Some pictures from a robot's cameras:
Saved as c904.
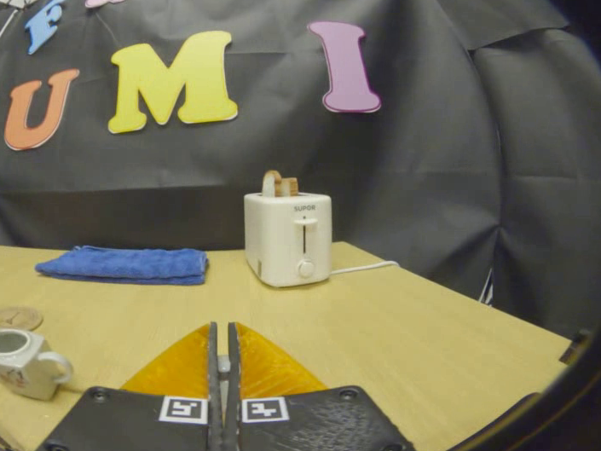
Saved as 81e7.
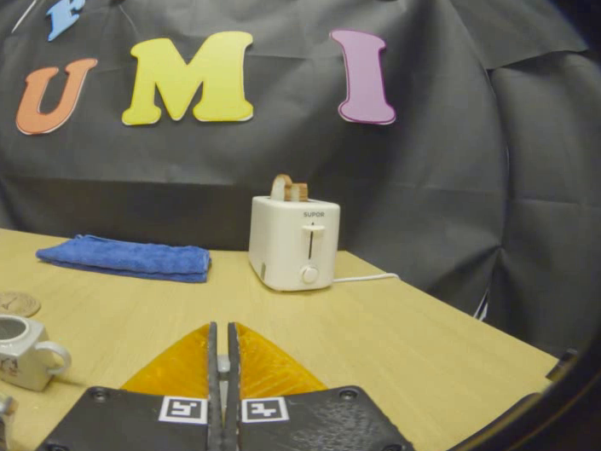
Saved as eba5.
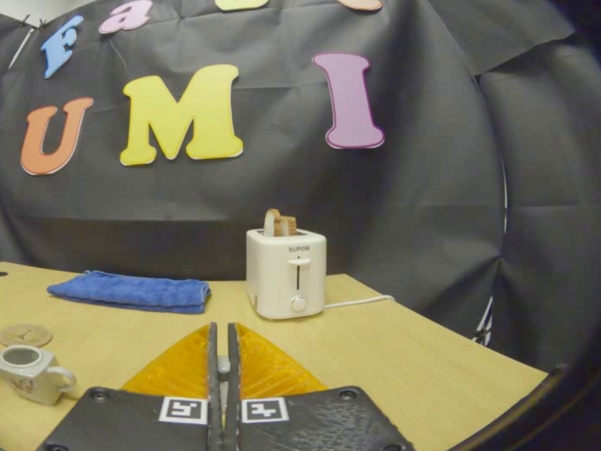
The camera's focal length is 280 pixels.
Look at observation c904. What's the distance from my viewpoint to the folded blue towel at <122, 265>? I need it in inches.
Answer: Approximately 17.7 in
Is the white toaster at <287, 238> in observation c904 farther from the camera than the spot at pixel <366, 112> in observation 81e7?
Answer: Nope
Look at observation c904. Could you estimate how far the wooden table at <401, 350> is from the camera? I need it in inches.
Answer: Approximately 10.6 in
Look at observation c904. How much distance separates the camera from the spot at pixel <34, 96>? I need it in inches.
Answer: Approximately 20.5 in
